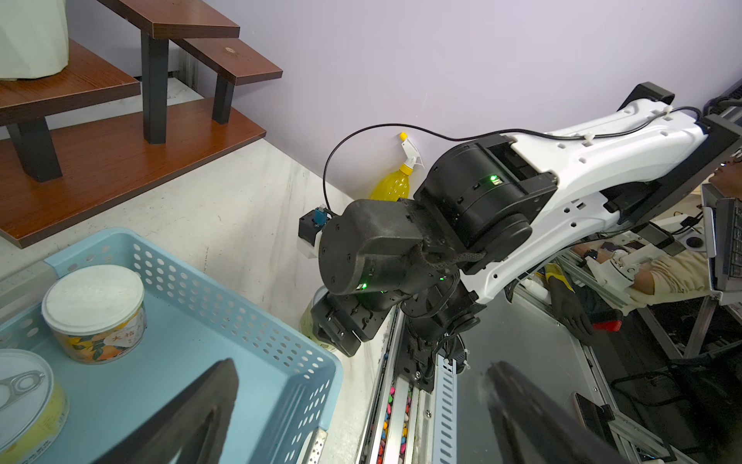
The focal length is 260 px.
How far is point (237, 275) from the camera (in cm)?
40.1
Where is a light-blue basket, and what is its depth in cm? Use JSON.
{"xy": [205, 326], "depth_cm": 33.3}
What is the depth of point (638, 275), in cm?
106.8
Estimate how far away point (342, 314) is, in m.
0.28
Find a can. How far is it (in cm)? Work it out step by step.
Pixel: (94, 314)
Opposite edges: (89, 266), (98, 363)
Span in pixels = √((98 - 89)² + (363 - 266)²) = 97 px
Real span ≈ 9.3 cm
Distance = focal length · real span / span in pixels = 260 · 9.3 / 97 = 24.9 cm
